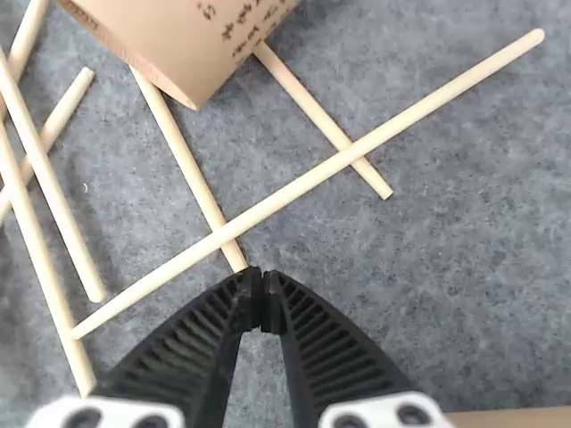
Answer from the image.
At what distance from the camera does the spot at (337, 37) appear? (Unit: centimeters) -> 15.0 cm
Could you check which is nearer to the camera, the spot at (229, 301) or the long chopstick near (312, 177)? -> The spot at (229, 301)
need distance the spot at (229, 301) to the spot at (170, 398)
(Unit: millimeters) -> 38 mm
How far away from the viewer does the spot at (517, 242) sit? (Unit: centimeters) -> 14.0 cm
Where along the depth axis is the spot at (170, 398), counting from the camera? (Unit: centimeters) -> 7.9 cm
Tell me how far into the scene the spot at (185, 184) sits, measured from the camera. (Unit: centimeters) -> 14.4 cm
